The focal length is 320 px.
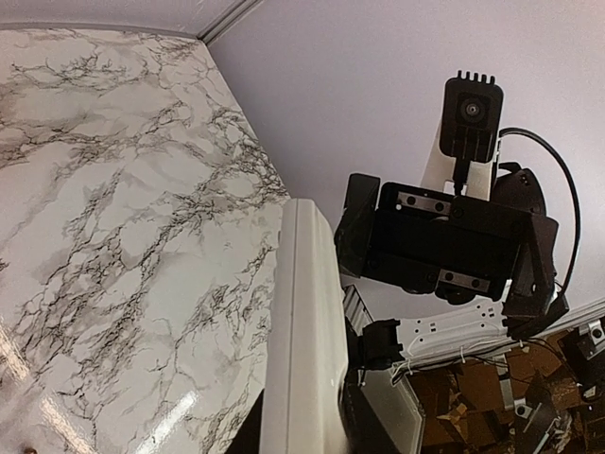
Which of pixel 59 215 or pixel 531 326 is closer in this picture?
pixel 59 215

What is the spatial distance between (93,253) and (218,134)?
346 mm

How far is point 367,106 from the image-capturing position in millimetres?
623

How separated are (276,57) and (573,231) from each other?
2.540ft

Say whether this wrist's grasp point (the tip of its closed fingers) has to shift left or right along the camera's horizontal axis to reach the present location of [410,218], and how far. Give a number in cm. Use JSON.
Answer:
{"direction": "right", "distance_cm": 6.6}

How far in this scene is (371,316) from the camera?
2.693 ft

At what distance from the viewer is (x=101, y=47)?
0.382 meters

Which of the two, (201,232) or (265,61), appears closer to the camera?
(201,232)

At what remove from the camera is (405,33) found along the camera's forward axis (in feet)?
1.761

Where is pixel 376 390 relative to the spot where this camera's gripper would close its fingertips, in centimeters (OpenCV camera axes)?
(16.5, 33.0, 61.2)

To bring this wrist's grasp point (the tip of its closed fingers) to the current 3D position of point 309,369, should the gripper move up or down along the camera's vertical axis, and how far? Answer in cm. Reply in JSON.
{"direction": "up", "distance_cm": 2.2}

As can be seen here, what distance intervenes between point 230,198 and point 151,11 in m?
0.418

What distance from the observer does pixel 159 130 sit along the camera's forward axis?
44.8 cm

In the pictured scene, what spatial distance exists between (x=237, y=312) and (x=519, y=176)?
15.79 inches

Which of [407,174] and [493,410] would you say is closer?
[407,174]

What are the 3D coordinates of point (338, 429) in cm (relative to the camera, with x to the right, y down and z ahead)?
(0.7, 4.5, 6.4)

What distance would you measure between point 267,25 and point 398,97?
34.2cm

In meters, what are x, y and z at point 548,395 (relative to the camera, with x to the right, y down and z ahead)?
(0.632, 0.427, 0.600)

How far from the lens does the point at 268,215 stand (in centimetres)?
61.5

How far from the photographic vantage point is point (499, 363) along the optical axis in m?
0.691

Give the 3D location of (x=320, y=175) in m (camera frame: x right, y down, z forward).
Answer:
(0.028, -0.131, 0.716)

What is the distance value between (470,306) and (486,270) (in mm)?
350

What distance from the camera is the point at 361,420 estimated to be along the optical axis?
69 millimetres

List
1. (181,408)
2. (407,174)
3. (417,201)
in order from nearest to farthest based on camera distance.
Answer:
1. (417,201)
2. (181,408)
3. (407,174)

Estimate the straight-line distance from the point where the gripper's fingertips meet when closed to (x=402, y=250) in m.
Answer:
0.137

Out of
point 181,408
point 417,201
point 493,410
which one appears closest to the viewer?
point 417,201

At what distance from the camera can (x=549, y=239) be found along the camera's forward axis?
0.454 feet
